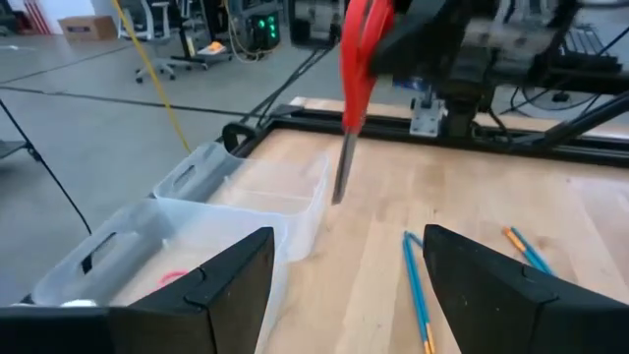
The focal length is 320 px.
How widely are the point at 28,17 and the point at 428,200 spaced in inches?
284.76

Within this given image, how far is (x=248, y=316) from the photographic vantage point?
79mm

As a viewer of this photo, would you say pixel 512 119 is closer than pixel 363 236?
No

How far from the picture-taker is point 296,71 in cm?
347.6

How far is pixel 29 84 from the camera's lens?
3.786 m

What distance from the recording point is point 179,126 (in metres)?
2.707

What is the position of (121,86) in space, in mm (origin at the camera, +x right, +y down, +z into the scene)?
(-2253, -1084, 3636)

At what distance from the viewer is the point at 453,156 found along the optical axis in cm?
56.3

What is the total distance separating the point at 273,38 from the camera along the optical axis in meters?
4.546

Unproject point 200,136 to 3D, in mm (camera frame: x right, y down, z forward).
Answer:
(-926, -351, 2538)

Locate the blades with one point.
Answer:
[342, 172]

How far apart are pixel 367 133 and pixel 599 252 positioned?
39.1cm

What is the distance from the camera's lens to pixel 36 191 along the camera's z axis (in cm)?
202.5

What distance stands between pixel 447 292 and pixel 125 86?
433.9 centimetres

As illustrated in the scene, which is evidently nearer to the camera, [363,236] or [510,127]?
[363,236]

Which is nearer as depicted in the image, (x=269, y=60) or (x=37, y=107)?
(x=37, y=107)

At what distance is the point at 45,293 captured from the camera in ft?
0.898

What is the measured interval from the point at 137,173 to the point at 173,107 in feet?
3.735
